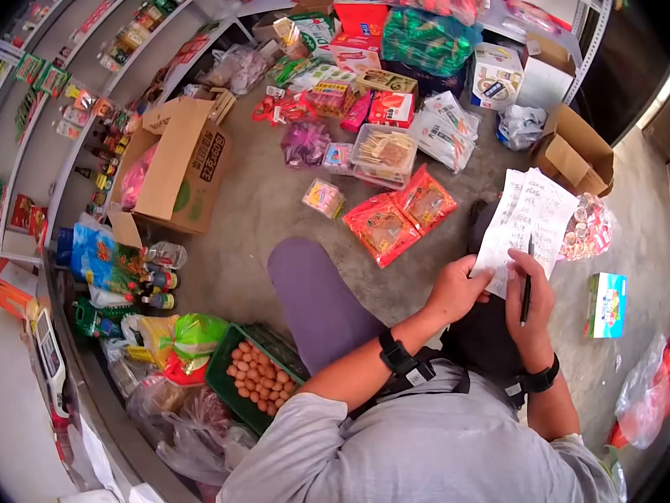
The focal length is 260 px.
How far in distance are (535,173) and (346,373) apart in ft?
1.361

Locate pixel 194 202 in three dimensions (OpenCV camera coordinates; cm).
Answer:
(-66.3, -23.7, 108.6)

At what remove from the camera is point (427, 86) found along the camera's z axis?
90.9cm

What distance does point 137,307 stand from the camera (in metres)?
1.123

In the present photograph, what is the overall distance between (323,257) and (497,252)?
31.2 cm

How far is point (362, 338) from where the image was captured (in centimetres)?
45.7

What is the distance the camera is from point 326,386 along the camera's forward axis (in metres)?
0.341

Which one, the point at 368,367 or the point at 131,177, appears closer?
the point at 368,367

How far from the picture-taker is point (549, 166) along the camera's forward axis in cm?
68.2

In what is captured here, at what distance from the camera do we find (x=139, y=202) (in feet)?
2.634

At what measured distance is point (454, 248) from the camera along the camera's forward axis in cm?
89.4

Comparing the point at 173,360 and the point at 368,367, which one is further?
the point at 173,360

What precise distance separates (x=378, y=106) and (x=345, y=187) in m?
0.369

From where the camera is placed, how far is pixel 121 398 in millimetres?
1023

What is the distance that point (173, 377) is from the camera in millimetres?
844

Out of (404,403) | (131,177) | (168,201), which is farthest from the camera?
(131,177)

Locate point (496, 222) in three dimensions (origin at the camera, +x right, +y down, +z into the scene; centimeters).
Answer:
(25.0, -4.5, 34.1)

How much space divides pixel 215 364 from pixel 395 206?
94.6 cm

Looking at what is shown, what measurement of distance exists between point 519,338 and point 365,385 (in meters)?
0.237

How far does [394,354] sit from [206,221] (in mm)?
1191

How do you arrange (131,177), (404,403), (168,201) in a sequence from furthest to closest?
(131,177) > (168,201) > (404,403)

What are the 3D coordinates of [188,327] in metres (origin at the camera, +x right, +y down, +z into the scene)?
(-0.571, 0.296, 0.865)

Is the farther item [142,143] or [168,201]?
[142,143]
